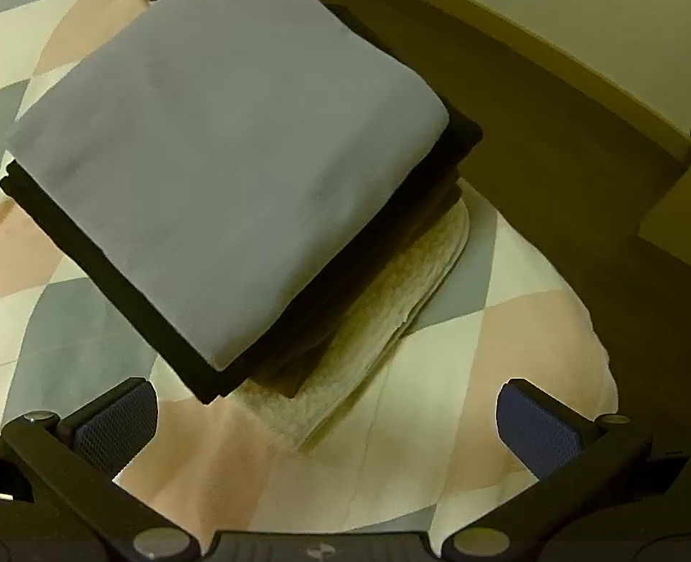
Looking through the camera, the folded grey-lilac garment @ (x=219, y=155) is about 28 cm away.
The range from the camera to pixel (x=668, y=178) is 111 cm.
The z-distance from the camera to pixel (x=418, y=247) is 38 cm.
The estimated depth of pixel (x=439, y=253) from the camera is 40 cm.
